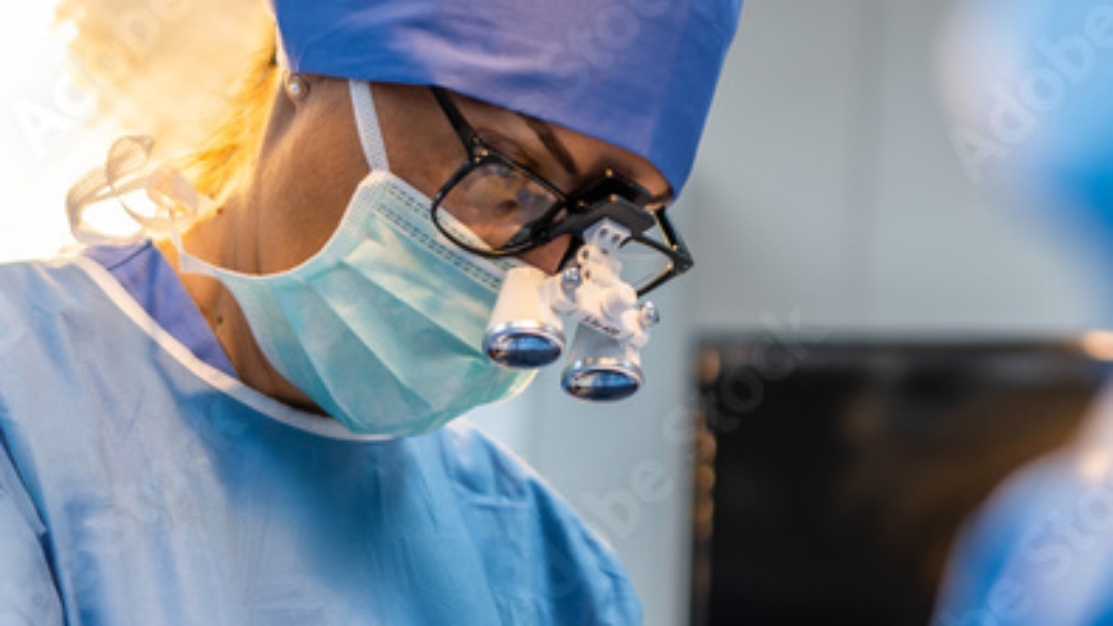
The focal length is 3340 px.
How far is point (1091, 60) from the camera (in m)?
0.985
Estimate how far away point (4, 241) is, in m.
1.766
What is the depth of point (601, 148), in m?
1.746
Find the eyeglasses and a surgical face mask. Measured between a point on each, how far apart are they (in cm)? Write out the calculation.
Eyeglasses: pixel (550, 212), depth ≈ 174.8 cm
Surgical face mask: pixel (381, 311), depth ≈ 175.5 cm
Difference across the image ≈ 10.2 cm
Depth difference = 175.5 − 174.8 = 0.7 cm
Total distance = √(difference across the image² + depth difference²) = √(10.2² + 0.7²) = 10.2 cm
